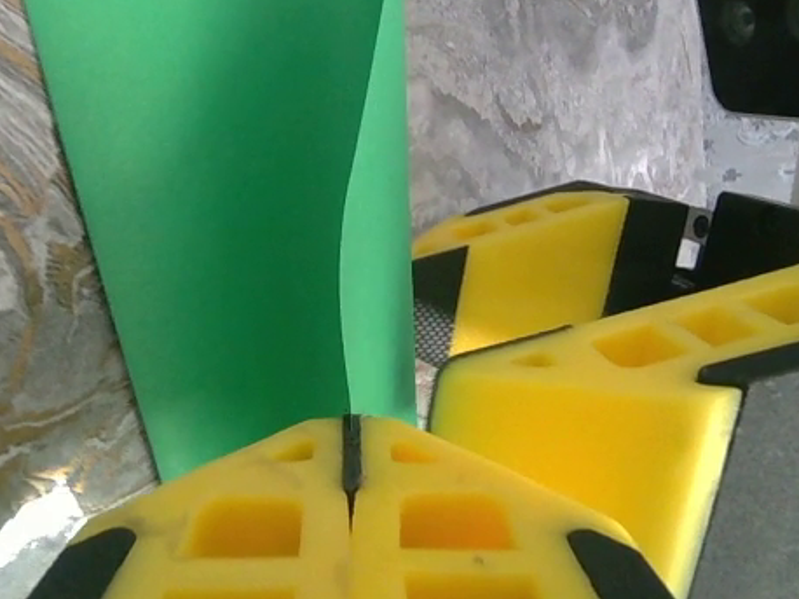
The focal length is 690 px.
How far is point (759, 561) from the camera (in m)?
0.087
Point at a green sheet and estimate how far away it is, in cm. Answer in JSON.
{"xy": [229, 88], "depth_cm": 11.1}
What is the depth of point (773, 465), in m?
0.085
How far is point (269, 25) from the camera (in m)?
0.117
